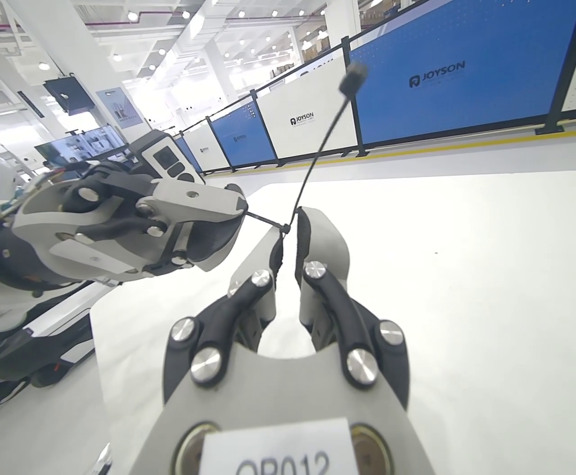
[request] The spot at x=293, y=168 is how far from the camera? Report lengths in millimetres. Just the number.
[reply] 2797
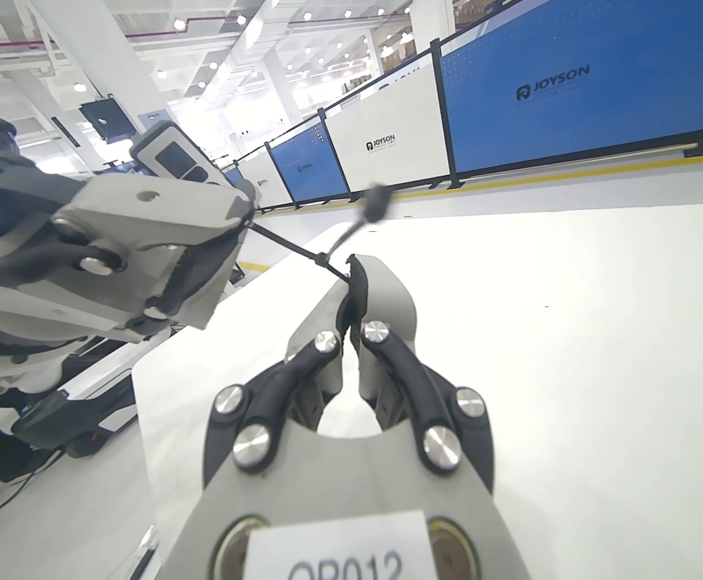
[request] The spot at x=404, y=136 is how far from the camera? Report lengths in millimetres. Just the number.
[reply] 2375
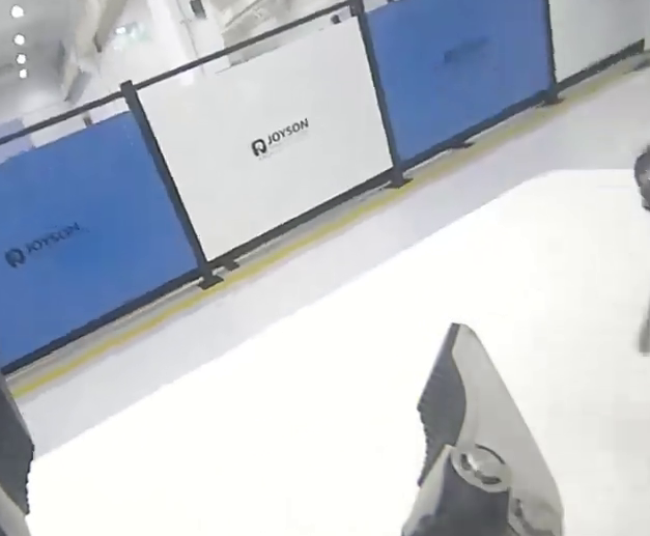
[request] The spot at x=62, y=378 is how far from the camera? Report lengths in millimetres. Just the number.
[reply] 1891
